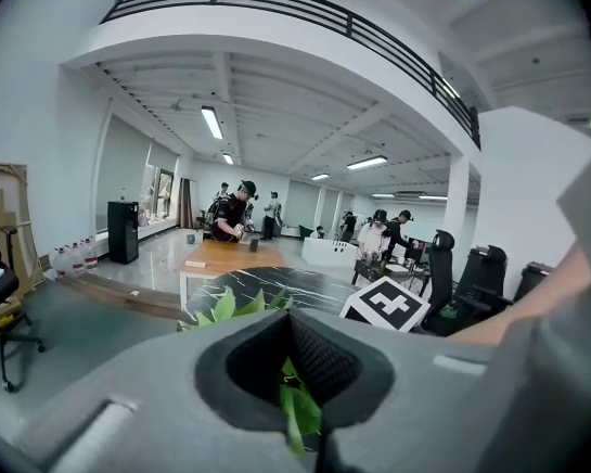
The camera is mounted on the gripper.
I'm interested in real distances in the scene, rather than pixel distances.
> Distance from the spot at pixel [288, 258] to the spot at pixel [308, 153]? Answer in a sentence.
Going straight from the spot at pixel [308, 153] to the spot at pixel [288, 258] covers 2881 mm.
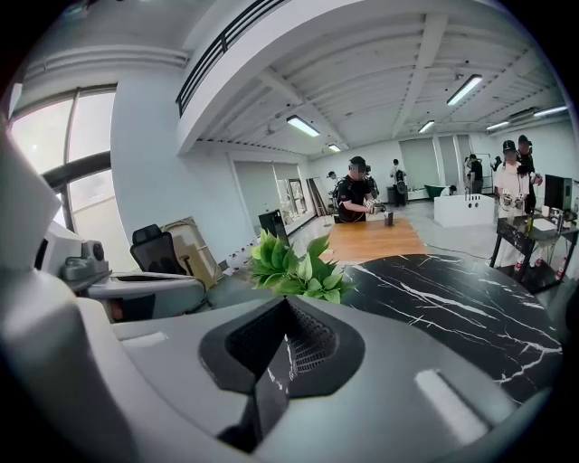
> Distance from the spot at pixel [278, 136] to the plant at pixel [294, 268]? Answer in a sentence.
Going straight from the plant at pixel [294, 268] to the spot at pixel [278, 136] covers 3730 mm.
